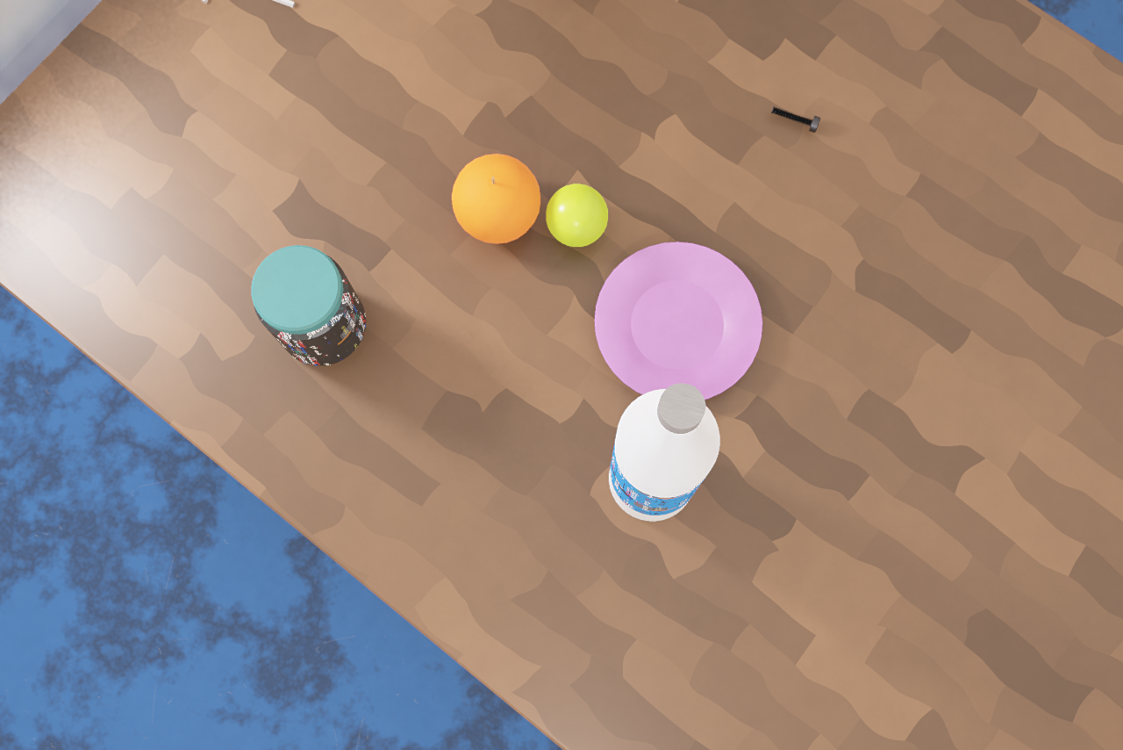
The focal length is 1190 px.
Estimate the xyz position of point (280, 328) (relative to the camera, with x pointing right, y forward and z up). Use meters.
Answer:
(-0.230, 0.971, 0.038)

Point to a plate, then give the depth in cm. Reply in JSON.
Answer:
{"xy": [678, 320], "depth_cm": 108.1}

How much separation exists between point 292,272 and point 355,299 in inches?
2.76

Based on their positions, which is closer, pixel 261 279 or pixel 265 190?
pixel 261 279

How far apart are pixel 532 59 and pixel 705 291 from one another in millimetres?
287

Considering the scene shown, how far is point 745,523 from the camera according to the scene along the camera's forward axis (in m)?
1.04

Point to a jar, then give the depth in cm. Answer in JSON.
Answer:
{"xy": [308, 305], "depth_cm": 97.4}

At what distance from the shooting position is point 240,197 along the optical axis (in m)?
1.12

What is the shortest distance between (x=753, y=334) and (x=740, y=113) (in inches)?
8.78

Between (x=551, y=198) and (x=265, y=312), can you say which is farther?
(x=551, y=198)

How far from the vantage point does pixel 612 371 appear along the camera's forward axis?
3.475ft

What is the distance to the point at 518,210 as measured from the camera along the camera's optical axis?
1.04 m

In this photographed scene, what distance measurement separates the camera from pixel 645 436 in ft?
2.72

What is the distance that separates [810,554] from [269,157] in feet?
2.04

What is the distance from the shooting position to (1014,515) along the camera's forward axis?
104.0cm

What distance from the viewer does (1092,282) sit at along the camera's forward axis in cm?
109.0

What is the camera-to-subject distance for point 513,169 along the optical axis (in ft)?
3.44

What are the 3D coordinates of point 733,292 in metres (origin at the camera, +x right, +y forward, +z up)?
(0.156, 1.080, 0.075)

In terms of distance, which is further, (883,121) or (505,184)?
(883,121)
